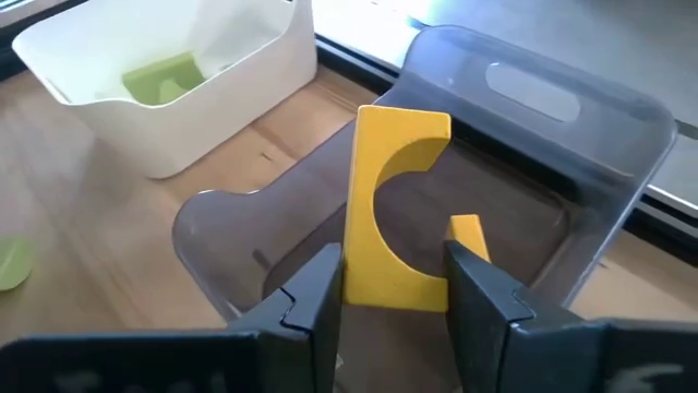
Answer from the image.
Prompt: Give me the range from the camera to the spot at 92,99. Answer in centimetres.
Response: 30.9 centimetres

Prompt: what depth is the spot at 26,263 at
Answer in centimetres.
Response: 23.7 centimetres

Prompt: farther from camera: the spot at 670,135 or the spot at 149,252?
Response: the spot at 149,252

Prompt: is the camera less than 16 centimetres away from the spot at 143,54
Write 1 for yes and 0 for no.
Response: 0

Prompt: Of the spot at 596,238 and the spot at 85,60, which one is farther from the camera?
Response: the spot at 85,60

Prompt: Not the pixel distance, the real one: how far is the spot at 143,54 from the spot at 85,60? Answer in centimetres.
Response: 4.7 centimetres

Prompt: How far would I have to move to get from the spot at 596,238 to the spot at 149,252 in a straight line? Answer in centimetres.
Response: 28.6 centimetres

